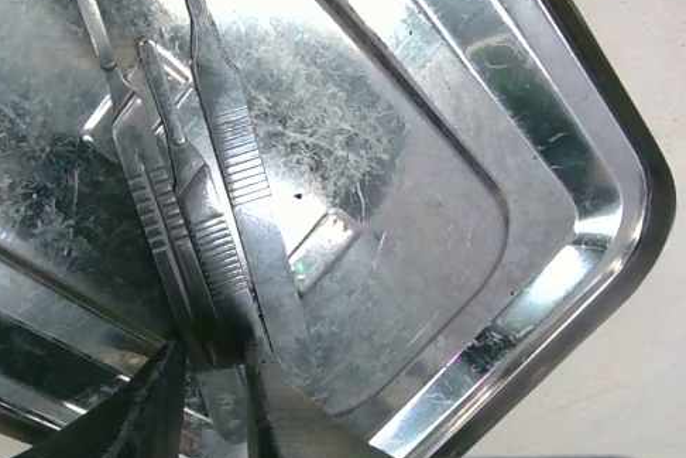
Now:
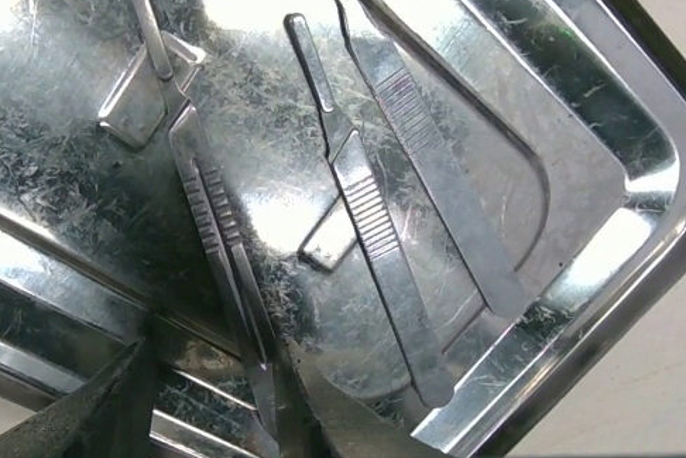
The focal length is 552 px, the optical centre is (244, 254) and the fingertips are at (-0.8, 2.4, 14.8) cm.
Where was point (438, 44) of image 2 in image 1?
[424, 82]
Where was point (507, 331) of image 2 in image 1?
[459, 353]
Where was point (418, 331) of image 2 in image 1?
[379, 353]
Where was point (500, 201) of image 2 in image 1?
[465, 234]
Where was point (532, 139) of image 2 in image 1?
[500, 177]
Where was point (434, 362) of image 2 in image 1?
[390, 381]
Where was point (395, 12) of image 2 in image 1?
[388, 47]
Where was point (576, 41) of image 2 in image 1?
[549, 91]
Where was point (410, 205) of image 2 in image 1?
[383, 234]
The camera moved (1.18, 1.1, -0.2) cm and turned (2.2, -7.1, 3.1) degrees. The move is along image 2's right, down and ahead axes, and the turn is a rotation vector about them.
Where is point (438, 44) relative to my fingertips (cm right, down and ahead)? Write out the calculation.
Match in image 1: (424, 82)
Lens distortion: small
Without the rotation = (424, 82) rotated by (-2.2, 7.1, -3.1) degrees = (491, 86)
Parallax in x = 491 - 438 = 53 px
Pixels from centre = 491 - 244 = 247 px
Depth = (focal length × move right - pixels from centre × move ahead) / parallax = (552 × 1.18 - 247 × (-0.2)) / 53 = (651.36 - (-49.4)) / 53 = 700.76 / 53 = 13.2 cm
Right of the camera = (x - centre x) × depth / focal length = (438 - 244) × 13.2 / 552 = 4.6 cm
Down from the camera = (y - centre y) × depth / focal length = (44 - 254) × 13.2 / 552 = -5.0 cm
Offset = (right, down, depth) - fingertips = (4.6, -5.0, 13.2) - (-0.8, 2.4, 14.8) = (5.4, -7.4, -1.6) cm
Between the fingers? no
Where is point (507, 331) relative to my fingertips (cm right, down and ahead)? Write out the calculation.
Match in image 1: (459, 353)
Lens distortion: small
Without the rotation = (459, 353) rotated by (-2.2, 7.1, -3.1) degrees = (550, 367)
Parallax in x = 550 - 507 = 43 px
Pixels from centre = 550 - 244 = 306 px
Depth = (focal length × move right - pixels from centre × move ahead) / parallax = (552 × 1.18 - 306 × (-0.2)) / 43 = (651.36 - (-61.2)) / 43 = 712.56 / 43 = 16.6 cm
Right of the camera = (x - centre x) × depth / focal length = (507 - 244) × 16.6 / 552 = 7.9 cm
Down from the camera = (y - centre y) × depth / focal length = (331 - 254) × 16.6 / 552 = 2.3 cm
Offset = (right, down, depth) - fingertips = (7.9, 2.3, 16.6) - (-0.8, 2.4, 14.8) = (8.7, -0.1, 1.8) cm
Between the fingers? no
